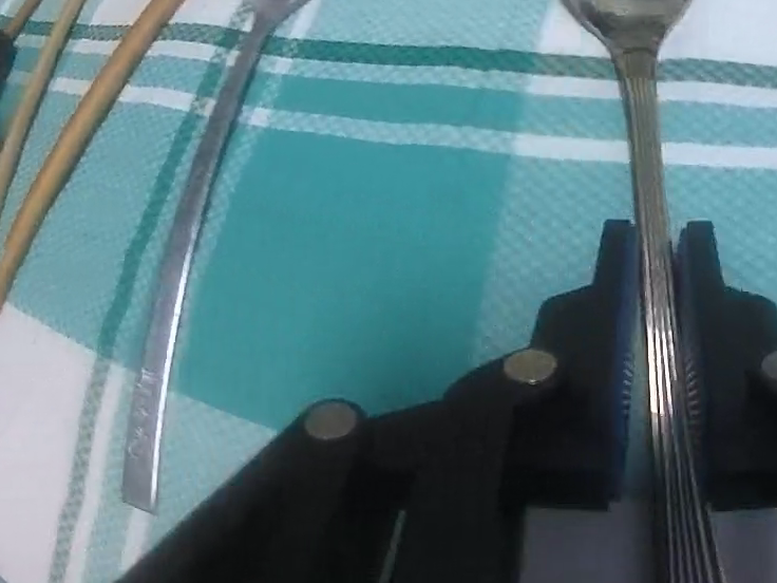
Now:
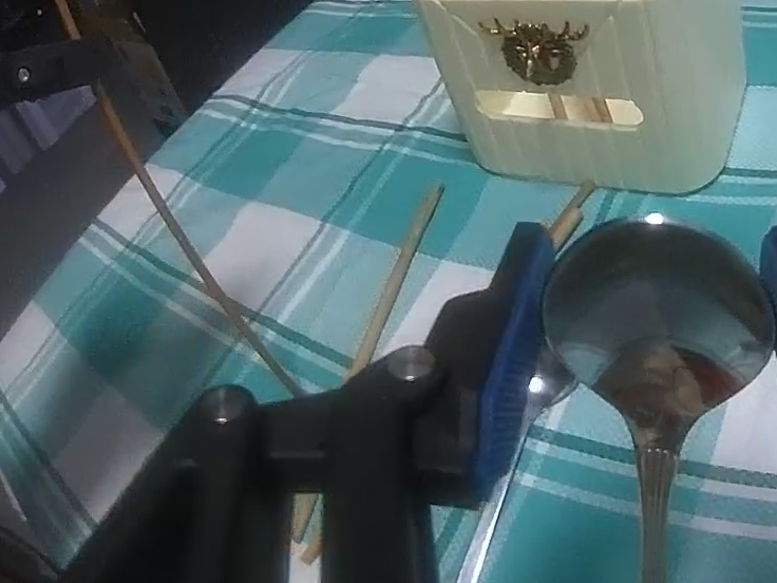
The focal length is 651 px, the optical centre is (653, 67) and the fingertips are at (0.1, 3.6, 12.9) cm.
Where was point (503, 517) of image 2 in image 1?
[214, 182]
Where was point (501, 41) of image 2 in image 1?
out of view
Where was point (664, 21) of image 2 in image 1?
out of view
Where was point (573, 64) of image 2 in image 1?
out of view
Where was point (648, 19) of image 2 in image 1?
out of view
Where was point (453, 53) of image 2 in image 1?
out of view
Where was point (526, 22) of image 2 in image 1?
out of view
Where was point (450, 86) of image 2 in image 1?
out of view
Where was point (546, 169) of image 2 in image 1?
out of view
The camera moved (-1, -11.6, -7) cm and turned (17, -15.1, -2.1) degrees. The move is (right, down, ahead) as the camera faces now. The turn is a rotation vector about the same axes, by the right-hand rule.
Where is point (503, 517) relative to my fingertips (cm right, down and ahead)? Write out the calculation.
Match in image 1: (214, 182)
Lens distortion: too large to triangulate
Depth ≈ 21.2 cm
Right of the camera ≈ -6.1 cm
Down from the camera ≈ 18.2 cm
From the fingertips = (right, down, depth) - fingertips = (-6.1, 18.2, 21.2) - (0.1, 3.6, 12.9) = (-6.2, 14.6, 8.3) cm
Between the fingers? no
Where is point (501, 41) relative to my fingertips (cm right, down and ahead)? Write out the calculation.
Match in image 1: out of view, so can't triangulate
Depth ≈ 31.6 cm
Right of the camera = (x - centre x) × depth / focal length = (501 - 653) × 31.6 / 651 = -7.4 cm
Down from the camera = (y - centre y) × depth / focal length = (41 - 67) × 31.6 / 651 = -1.3 cm
From the fingertips = (right, down, depth) - fingertips = (-7.4, -1.3, 31.6) - (0.1, 3.6, 12.9) = (-7.5, -4.9, 18.7) cm
Between the fingers? no
